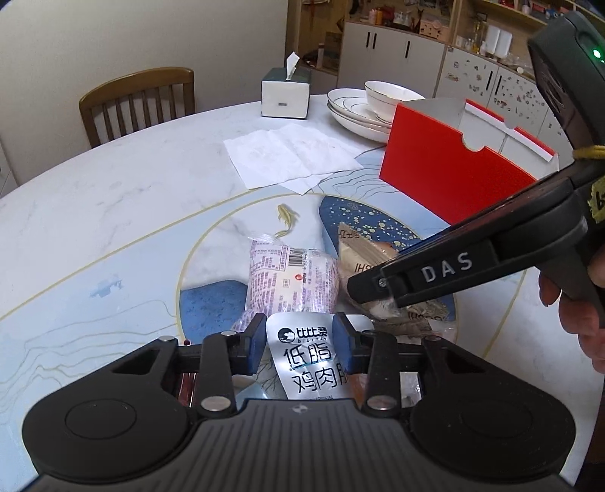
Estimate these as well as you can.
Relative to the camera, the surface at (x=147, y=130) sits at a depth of 17 inches.
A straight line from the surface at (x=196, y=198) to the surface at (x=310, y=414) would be 11 inches long.
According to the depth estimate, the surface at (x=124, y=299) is 8 inches from the camera.
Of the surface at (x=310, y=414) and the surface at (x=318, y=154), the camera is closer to the surface at (x=310, y=414).
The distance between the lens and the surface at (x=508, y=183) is 9 inches.
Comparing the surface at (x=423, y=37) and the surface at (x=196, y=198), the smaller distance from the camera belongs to the surface at (x=196, y=198).
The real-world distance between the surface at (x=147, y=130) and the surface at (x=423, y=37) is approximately 83 inches.
